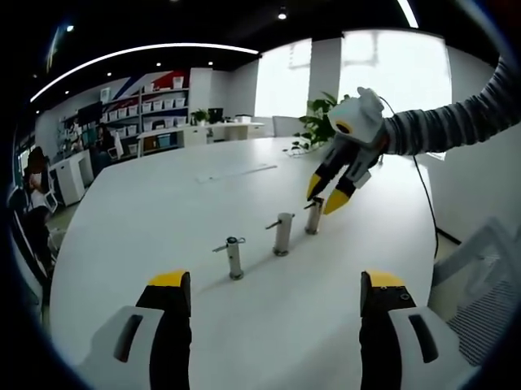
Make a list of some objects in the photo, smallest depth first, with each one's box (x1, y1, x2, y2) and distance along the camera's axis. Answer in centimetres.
- white desk: [50, 138, 435, 390]; 17.3 cm
- green potted plant: [291, 92, 338, 152]; 79.7 cm
- white desk: [137, 123, 265, 158]; 243.2 cm
- green potted plant: [191, 109, 209, 126]; 287.1 cm
- white storage bin: [153, 100, 163, 110]; 349.4 cm
- white storage bin: [173, 76, 184, 89]; 362.8 cm
- white storage bin: [175, 98, 186, 108]; 393.9 cm
- white storage bin: [164, 117, 174, 128]; 397.7 cm
- white storage bin: [175, 116, 186, 126]; 413.4 cm

